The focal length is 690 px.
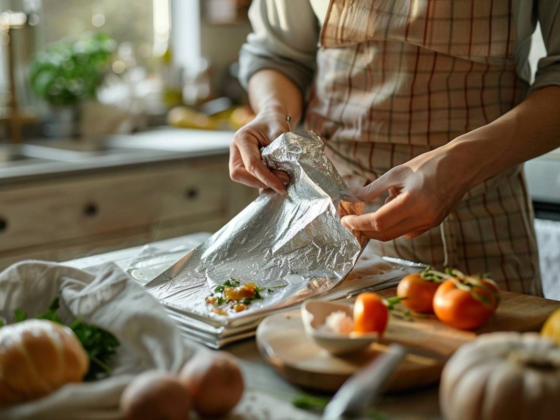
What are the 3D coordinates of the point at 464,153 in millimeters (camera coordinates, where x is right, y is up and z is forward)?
(271, 83, 1019)

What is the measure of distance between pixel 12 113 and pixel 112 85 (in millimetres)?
529

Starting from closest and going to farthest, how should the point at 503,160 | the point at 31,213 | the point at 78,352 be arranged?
the point at 78,352, the point at 503,160, the point at 31,213

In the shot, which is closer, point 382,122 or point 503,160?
point 503,160

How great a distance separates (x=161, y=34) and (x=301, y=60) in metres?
1.73

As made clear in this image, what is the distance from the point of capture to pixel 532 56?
5.91 feet

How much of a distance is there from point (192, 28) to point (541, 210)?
69.2 inches

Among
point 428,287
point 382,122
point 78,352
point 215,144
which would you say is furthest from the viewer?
point 215,144

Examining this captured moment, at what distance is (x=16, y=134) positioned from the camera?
232 cm

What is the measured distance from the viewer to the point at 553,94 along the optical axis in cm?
111

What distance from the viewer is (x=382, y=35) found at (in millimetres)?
1201

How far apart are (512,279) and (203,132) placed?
5.40 ft

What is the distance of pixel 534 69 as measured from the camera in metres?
1.89

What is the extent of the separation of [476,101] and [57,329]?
859mm

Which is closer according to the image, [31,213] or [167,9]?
[31,213]

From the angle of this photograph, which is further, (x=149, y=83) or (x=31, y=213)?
(x=149, y=83)

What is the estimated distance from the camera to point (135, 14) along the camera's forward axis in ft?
9.50

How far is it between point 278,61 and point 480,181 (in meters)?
0.54

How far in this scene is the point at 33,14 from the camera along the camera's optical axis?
2.42m

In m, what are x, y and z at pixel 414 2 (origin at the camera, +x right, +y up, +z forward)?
(0.23, 0.35, 1.17)

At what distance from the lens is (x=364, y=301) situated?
0.77m

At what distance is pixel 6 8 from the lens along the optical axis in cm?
246

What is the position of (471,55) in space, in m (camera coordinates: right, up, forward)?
(0.33, 0.26, 1.19)
